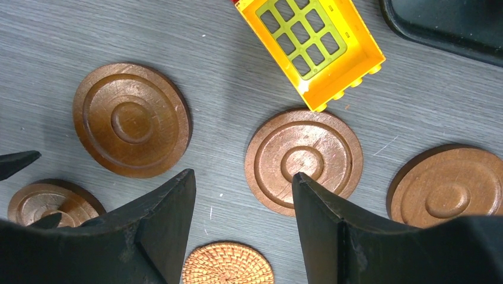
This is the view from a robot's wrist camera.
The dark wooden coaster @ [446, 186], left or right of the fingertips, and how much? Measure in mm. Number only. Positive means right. +193
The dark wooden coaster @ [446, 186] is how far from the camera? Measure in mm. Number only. 243
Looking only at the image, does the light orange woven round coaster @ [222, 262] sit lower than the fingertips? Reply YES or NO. YES
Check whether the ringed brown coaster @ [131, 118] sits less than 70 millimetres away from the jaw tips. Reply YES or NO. NO
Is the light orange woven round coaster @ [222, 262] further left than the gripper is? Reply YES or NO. YES
